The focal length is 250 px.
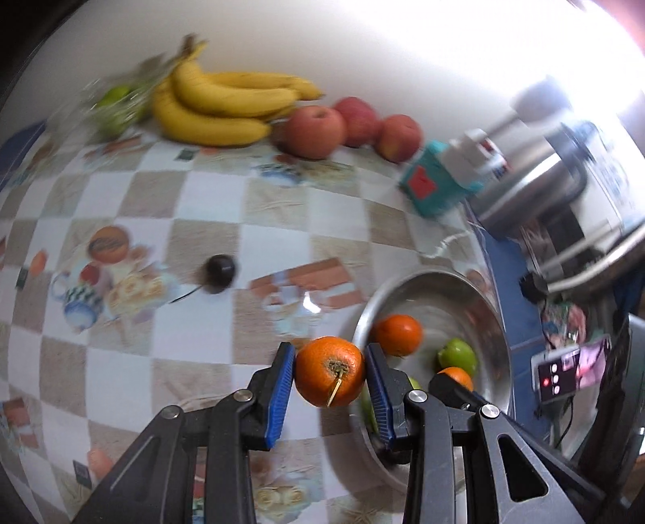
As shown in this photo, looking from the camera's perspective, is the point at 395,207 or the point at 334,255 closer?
the point at 334,255

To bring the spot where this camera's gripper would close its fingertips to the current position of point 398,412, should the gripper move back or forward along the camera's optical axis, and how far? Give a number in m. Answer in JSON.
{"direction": "back", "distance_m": 0.059}

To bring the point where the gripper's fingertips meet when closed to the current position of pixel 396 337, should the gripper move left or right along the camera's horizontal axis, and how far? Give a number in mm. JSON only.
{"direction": "right", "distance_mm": 58}

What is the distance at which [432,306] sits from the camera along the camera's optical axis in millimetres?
260

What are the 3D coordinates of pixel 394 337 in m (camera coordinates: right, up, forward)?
(0.055, -0.044, 0.196)

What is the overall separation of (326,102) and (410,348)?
1.228 feet

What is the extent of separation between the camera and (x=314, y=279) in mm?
223

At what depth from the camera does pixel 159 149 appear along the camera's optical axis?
210 mm

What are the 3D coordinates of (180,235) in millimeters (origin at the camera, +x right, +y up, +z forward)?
(-130, 43, 190)

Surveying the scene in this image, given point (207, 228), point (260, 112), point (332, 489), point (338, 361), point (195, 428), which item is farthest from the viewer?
point (260, 112)

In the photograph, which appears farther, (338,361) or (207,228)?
(207,228)

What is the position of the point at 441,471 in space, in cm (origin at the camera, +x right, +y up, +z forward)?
(2.8, -4.7, 4.4)

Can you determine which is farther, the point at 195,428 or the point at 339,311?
the point at 339,311

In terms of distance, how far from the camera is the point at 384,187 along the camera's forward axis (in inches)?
12.26

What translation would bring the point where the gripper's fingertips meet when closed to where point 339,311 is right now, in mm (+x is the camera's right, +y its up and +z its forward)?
(11, 10, 90)

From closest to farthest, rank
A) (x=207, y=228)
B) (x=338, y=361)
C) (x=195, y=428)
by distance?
(x=195, y=428) < (x=338, y=361) < (x=207, y=228)

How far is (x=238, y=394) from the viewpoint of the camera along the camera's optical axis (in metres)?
0.08

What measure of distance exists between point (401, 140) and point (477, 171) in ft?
0.45

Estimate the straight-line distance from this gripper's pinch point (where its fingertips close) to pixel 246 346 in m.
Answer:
0.08

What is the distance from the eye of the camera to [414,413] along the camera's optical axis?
0.233ft

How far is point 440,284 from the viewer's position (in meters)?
0.25

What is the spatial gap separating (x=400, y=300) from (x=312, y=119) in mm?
221

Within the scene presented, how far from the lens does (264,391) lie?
0.08m

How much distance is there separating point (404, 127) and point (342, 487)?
442mm

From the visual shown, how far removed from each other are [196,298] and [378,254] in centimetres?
18.3

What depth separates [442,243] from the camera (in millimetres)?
314

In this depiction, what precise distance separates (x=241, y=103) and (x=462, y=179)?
0.858 ft
